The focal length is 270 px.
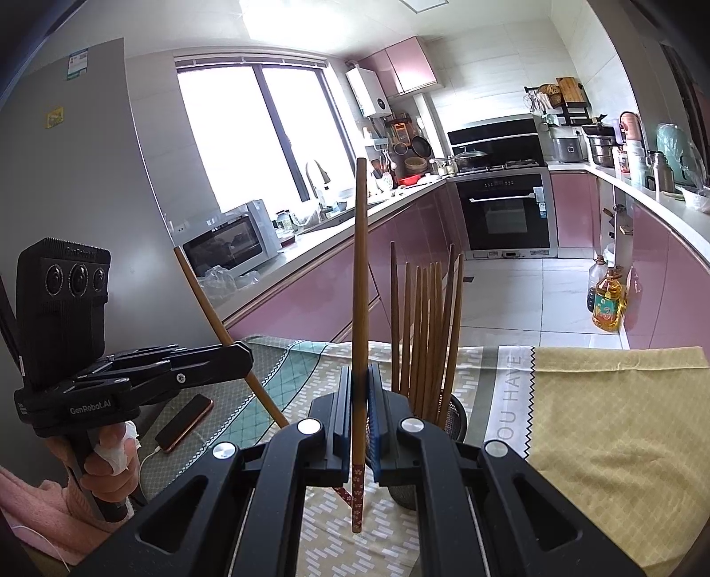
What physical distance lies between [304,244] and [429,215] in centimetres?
108.9

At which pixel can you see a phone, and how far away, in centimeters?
[183, 421], 41.4 centimeters

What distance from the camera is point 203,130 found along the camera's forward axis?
3.731 ft

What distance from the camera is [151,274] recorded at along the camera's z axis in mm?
490

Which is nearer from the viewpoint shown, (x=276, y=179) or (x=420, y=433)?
(x=420, y=433)

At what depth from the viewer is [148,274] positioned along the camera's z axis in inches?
19.01

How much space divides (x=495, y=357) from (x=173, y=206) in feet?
4.517

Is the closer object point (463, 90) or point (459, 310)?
point (459, 310)

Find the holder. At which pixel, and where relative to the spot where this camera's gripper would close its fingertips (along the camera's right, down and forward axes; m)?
(452, 417), offset (0.076, 0.053, 0.069)

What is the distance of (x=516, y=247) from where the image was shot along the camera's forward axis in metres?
2.025

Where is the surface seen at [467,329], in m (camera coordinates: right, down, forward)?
(0.665, 0.132, 1.541)

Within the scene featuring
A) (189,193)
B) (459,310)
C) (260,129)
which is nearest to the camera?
(459,310)

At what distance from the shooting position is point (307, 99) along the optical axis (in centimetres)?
176.1

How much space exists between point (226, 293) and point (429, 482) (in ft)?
2.611

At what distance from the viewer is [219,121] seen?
121.2 centimetres

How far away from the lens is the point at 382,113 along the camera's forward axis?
2062mm

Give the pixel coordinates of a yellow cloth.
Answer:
(621, 421)

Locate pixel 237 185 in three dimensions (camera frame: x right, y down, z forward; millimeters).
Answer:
(-702, -713, 1379)

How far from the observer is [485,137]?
6.405ft

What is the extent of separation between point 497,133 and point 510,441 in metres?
2.628
